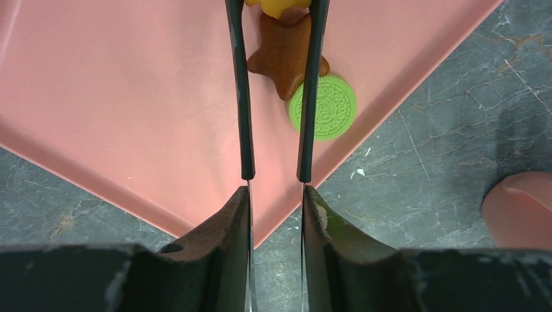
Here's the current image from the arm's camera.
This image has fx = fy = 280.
Please compute the straight-line distance between pixel <381, 28> and pixel <431, 244>. In cm, please. Somewhere around 19.2 cm.
Work out how much farther pixel <446, 224> lies from the camera than pixel <381, 28> does. In cm, please. Roughly 7.4 cm farther from the camera.
i need the depth for pixel <187, 204>
In cm, please. Looks like 22.5 cm.
am i right that pixel <42, 123> is further from camera than pixel <419, 24> Yes
Need to know how much deeper pixel <431, 244> is than pixel <325, 134>. In cm, please. By about 6.3 cm.
Please compute the straight-line distance between pixel <187, 204> and pixel <446, 224>. In cm, please. That's roughly 21.8 cm.
What is the Euclidean distance between pixel <42, 123> and pixel <325, 134> in cm? They're about 19.4 cm apart.
